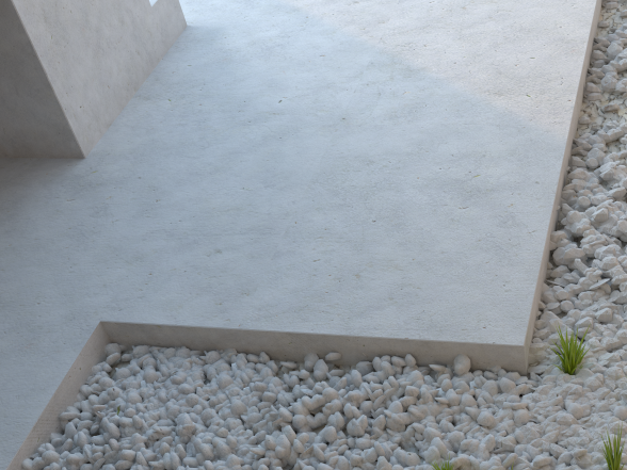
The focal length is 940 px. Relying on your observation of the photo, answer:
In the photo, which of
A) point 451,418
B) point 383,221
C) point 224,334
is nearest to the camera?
point 451,418

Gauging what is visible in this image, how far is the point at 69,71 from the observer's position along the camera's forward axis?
132 inches

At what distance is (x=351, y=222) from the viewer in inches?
111

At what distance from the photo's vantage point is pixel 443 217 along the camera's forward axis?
2740 millimetres

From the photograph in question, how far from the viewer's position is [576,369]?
2.28 meters

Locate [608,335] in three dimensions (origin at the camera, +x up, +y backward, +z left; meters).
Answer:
(-0.25, -2.34, -0.75)

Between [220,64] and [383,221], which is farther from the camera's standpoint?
[220,64]

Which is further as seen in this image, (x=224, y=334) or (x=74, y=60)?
(x=74, y=60)

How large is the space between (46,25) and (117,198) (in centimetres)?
59

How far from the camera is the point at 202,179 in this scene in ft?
10.4

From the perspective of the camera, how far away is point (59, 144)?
3425mm

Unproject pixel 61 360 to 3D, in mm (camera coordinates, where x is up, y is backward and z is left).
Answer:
(-343, -2602, 681)

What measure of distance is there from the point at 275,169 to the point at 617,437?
1.56m

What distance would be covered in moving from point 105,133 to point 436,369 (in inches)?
68.0

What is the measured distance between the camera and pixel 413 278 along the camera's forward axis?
2.56 m

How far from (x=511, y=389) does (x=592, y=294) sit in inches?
16.0

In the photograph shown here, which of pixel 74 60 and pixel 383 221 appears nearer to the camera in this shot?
pixel 383 221

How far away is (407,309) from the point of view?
2.46 meters

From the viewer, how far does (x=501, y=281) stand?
2.47 metres

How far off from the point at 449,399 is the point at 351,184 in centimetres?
92

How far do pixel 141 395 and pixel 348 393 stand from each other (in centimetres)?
59

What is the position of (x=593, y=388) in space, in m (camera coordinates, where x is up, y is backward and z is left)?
(-0.36, -2.21, -0.68)

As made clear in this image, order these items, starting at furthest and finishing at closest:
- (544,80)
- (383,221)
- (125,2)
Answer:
1. (125,2)
2. (544,80)
3. (383,221)
